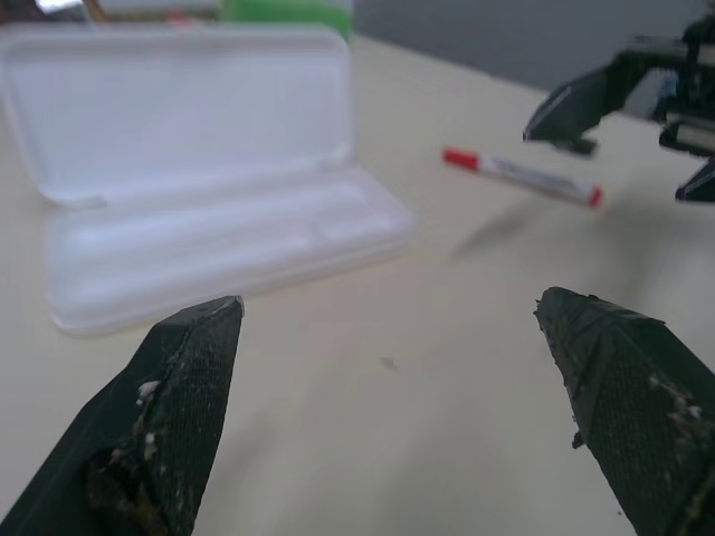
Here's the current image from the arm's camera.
Question: Give me the range from the camera to the spot at (145, 493).
(A) 9.6 cm (B) 3.5 cm (C) 2.1 cm (D) 5.8 cm
Answer: (D)

Question: Give me the range from the camera to the spot at (168, 345).
(A) 7.1 cm (B) 4.0 cm
Answer: (A)

Question: Give me the range from the camera to the spot at (186, 385).
(A) 11.7 cm (B) 6.9 cm
Answer: (B)

Question: Give me the range from the camera to the spot at (638, 367).
(A) 1.4 cm (B) 6.7 cm (C) 3.1 cm
Answer: (B)

